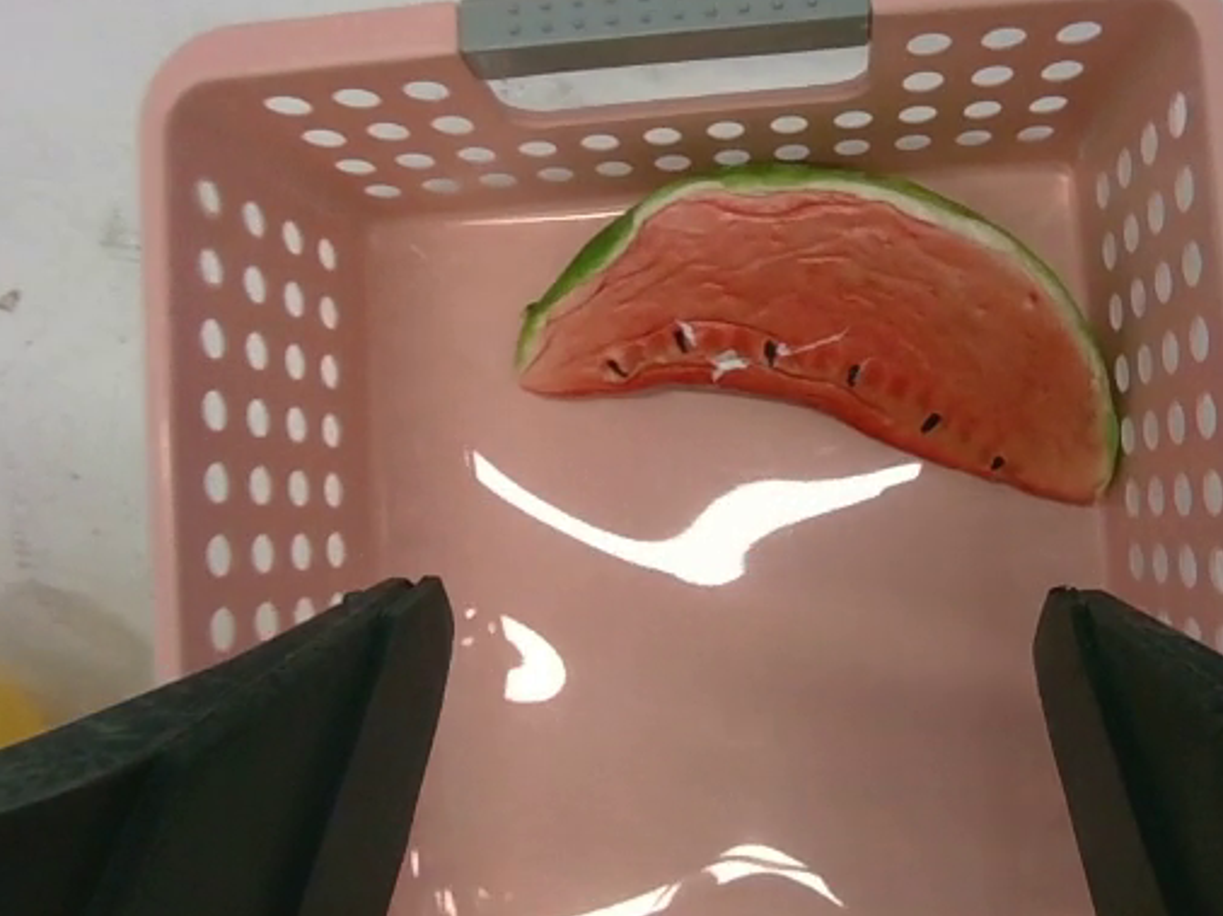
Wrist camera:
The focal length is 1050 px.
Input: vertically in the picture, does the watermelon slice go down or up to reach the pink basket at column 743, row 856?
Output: Down.
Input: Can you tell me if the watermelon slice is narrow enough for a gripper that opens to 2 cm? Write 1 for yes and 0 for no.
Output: 0
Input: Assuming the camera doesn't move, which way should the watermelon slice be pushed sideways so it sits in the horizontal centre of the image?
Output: Left.
